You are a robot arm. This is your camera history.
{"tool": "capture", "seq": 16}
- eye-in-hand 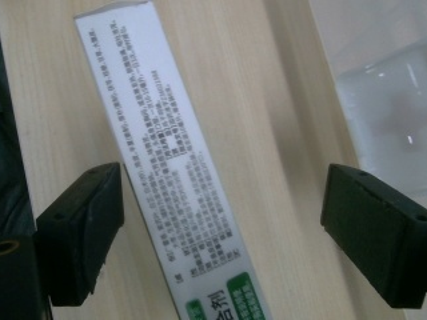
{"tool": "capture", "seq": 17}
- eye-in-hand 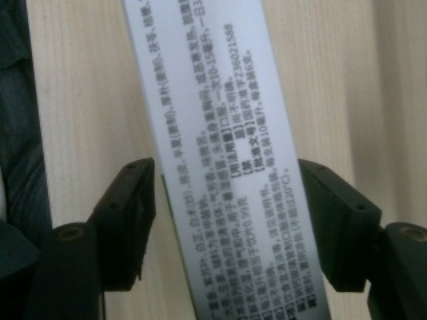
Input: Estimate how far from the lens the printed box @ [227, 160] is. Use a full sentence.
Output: The z-distance from the camera to the printed box @ [227, 160] is 0.058 m.
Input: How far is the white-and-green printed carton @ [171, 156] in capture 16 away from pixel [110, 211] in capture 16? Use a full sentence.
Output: The straight-line distance between the white-and-green printed carton @ [171, 156] in capture 16 and pixel [110, 211] in capture 16 is 0.025 m.
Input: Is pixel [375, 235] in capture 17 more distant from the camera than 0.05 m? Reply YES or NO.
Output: YES
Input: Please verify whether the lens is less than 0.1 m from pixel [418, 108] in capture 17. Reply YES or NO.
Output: NO
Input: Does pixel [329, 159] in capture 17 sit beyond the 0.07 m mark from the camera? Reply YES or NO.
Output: YES
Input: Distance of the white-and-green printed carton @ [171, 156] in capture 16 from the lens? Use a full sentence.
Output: The distance from the camera to the white-and-green printed carton @ [171, 156] in capture 16 comes out to 0.092 m.
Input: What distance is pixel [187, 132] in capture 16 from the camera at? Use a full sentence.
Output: The image puts pixel [187, 132] in capture 16 at a depth of 0.094 m.
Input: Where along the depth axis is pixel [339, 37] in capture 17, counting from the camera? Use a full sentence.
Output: Along the camera's viewing axis, pixel [339, 37] in capture 17 is 0.158 m out.
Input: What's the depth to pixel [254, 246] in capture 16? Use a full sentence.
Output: Relative to the camera, pixel [254, 246] in capture 16 sits at a depth of 0.190 m.
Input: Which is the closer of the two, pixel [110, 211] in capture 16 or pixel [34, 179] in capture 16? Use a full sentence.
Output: In the depth comparison of pixel [110, 211] in capture 16 and pixel [34, 179] in capture 16, the closer one is pixel [110, 211] in capture 16.
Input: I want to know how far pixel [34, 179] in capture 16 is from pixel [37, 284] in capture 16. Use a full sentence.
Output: Between pixel [34, 179] in capture 16 and pixel [37, 284] in capture 16, the distance is 0.139 m.
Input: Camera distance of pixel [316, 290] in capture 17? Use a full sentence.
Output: The camera sees pixel [316, 290] in capture 17 at a depth of 0.061 m.
